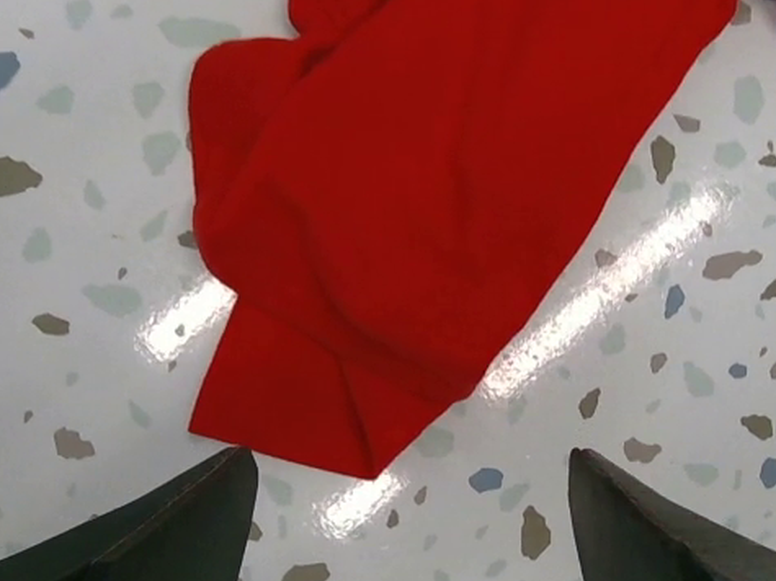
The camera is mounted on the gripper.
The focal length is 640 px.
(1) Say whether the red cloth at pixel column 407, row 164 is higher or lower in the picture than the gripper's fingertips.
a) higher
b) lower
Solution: a) higher
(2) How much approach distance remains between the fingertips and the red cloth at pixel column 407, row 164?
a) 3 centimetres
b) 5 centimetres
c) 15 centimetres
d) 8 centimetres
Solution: c) 15 centimetres
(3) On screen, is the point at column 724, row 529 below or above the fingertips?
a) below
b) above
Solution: a) below
